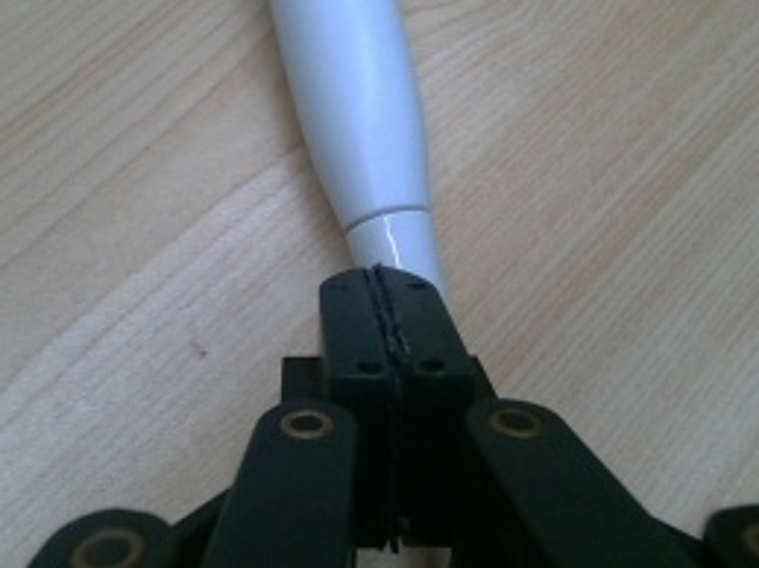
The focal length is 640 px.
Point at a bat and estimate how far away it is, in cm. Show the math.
Position in the image: (350, 98)
Edges: (300, 122), (417, 95)
Apparent size = sqrt((417 - 300)^2 + (122 - 95)^2) = 120 px
Real size: about 2.4 cm
Depth = focal length * real size / apparent size = 640 * 2.4 / 120 = 12.8 cm
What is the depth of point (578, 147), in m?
0.14
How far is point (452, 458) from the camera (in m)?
0.08
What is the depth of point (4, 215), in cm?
12.1
